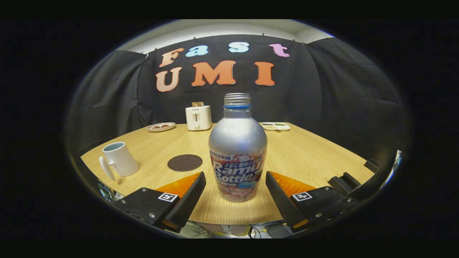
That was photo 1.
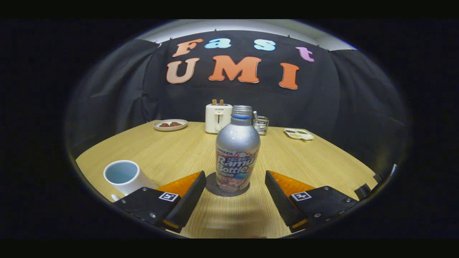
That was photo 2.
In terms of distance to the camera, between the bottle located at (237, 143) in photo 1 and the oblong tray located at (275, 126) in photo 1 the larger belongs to the oblong tray.
